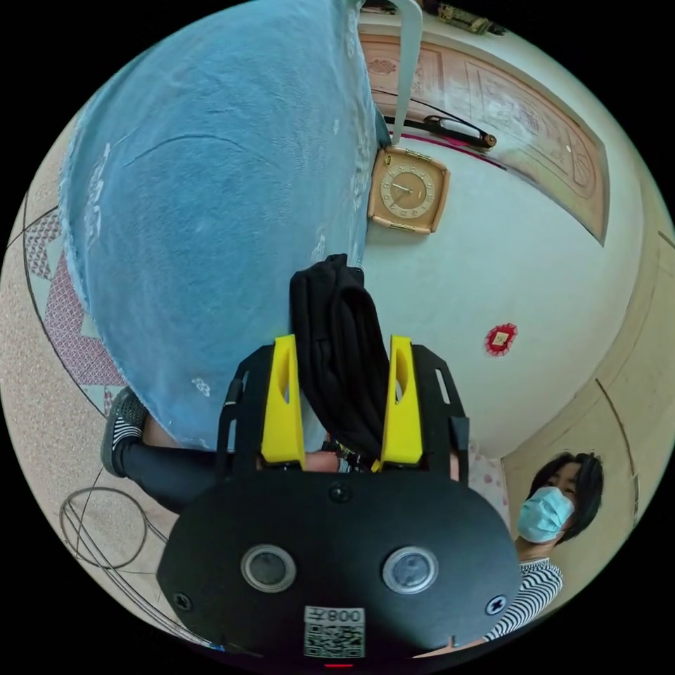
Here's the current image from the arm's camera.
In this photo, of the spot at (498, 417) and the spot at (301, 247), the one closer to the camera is the spot at (301, 247).
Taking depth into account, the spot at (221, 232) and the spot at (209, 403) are 184mm apart.
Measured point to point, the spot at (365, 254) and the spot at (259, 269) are 1226mm apart.
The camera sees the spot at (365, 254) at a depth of 1233mm.
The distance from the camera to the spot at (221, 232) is 104mm.
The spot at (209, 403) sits 194mm from the camera.
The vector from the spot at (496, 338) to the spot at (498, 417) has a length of 1223mm.
